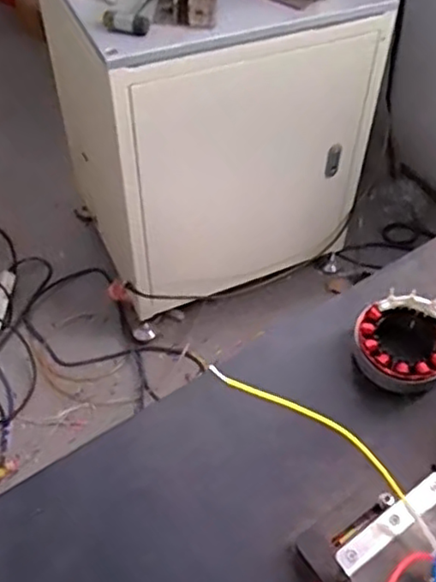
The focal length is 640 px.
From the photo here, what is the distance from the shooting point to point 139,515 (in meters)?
0.51

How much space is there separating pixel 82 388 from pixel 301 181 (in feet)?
2.24

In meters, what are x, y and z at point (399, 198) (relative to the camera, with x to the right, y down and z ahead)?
(0.504, -0.258, 1.745)

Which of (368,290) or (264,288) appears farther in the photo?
(264,288)

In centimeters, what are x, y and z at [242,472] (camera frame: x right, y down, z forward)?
(2.1, 14.9, 53.3)

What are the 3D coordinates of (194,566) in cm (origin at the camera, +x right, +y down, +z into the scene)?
(-1.7, 20.6, 49.5)

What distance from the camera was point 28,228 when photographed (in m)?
1.82

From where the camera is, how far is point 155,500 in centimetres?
51.8

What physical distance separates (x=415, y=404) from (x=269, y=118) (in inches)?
29.84

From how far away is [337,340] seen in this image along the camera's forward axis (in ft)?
2.01

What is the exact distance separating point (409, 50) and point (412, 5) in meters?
0.12

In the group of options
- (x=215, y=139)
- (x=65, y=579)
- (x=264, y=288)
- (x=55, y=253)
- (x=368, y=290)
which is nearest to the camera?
(x=65, y=579)

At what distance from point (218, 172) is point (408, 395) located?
76.7cm

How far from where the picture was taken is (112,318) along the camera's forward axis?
5.223 ft

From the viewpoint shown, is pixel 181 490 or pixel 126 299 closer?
pixel 181 490

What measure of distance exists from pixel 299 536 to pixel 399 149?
1.60 meters

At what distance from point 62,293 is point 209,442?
1.20 metres

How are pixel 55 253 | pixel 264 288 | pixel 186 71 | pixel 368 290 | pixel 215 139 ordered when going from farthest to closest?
pixel 55 253 → pixel 264 288 → pixel 215 139 → pixel 186 71 → pixel 368 290

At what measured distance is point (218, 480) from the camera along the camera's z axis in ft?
1.73

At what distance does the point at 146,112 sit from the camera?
107.3 cm

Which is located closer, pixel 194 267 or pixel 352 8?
pixel 352 8

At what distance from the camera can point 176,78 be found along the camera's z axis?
1049 millimetres

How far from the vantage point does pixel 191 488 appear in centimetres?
52.4
